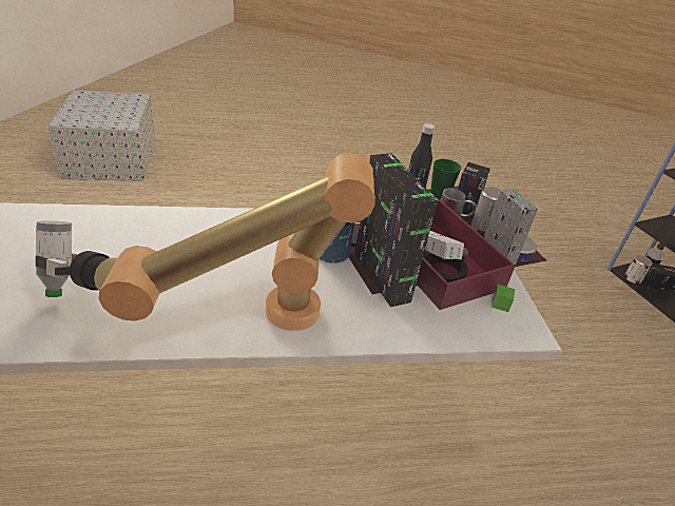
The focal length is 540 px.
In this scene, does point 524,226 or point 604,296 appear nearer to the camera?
point 524,226

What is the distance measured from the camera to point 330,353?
1.078m

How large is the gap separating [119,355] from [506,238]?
0.910 m

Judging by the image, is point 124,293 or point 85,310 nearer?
point 124,293

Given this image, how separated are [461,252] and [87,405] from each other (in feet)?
3.924

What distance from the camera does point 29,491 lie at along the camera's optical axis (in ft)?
4.576

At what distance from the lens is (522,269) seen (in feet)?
7.863

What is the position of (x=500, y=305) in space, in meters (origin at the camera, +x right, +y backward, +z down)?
(0.373, -1.231, 0.120)

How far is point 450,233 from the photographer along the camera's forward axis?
1435mm

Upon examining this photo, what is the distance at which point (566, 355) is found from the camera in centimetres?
199.9

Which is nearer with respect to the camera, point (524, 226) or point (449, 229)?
point (524, 226)

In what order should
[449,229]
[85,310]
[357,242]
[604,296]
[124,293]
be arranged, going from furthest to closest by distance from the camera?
[604,296], [449,229], [357,242], [85,310], [124,293]

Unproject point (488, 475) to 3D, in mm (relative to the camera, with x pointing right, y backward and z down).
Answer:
(443, -1574, 653)

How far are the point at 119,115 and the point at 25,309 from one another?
170.9 cm

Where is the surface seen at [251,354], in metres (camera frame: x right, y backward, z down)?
(-0.168, -1.053, 0.199)

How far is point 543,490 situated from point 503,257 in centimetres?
76.0

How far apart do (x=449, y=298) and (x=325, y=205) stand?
0.430 metres

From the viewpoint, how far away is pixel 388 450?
160.4 centimetres

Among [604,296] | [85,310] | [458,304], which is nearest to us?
[85,310]

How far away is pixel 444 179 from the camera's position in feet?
5.040

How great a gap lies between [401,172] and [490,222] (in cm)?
36.0

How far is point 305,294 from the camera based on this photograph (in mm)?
1095

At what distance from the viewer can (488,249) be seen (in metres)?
1.315
